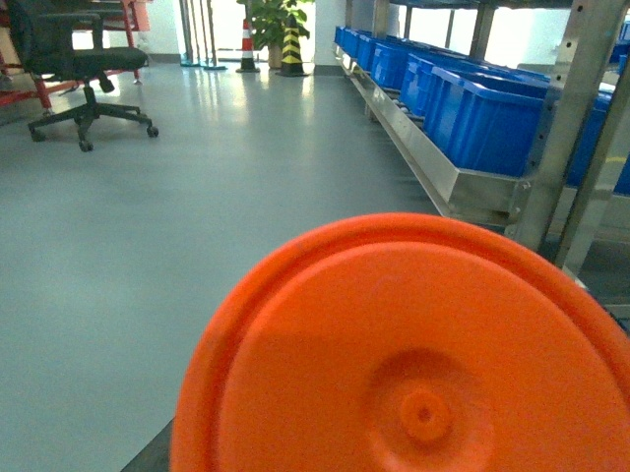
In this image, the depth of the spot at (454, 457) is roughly 75 mm.
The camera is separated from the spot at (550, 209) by 762 mm.
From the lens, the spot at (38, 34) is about 1859 mm away.
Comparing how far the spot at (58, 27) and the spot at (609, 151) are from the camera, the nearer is the spot at (609, 151).
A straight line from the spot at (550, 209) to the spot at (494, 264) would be 799 mm long.
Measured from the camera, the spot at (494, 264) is 81 mm away.
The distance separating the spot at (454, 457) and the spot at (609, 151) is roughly 758 mm.
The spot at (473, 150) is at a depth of 815 mm.
